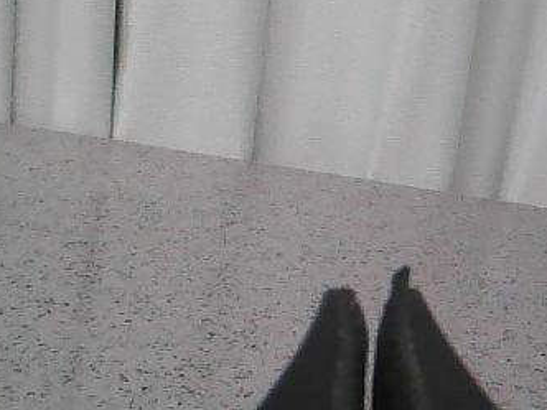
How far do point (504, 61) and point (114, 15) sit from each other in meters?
0.30

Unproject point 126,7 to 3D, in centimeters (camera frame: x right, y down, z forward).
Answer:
(-10.7, -14.5, 60.1)

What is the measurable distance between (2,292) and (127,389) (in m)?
0.10

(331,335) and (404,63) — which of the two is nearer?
(331,335)

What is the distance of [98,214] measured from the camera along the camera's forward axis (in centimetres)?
51.0

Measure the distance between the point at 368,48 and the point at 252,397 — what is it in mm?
332

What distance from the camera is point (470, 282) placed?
48.7 centimetres

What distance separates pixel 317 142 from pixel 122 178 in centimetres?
16.2

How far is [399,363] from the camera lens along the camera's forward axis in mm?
93

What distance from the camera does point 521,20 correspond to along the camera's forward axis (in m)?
0.60

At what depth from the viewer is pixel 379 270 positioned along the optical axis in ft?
1.59

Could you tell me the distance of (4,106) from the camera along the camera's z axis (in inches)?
25.31

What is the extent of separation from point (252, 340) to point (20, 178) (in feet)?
0.74

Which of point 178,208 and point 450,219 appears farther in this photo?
point 450,219

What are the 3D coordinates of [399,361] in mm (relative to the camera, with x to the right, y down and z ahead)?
(14, 18, 93)

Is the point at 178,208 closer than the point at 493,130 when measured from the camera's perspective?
Yes

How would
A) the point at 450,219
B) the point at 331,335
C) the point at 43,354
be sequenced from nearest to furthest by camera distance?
the point at 331,335 < the point at 43,354 < the point at 450,219

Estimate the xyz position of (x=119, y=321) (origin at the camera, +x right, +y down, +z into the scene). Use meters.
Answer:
(-0.070, 0.053, 0.401)

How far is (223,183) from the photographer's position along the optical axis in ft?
1.91

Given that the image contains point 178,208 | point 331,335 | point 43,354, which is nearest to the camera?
point 331,335

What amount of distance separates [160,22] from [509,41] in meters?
0.27

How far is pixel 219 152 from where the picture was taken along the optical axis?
638mm

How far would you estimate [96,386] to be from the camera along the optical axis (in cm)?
35.4
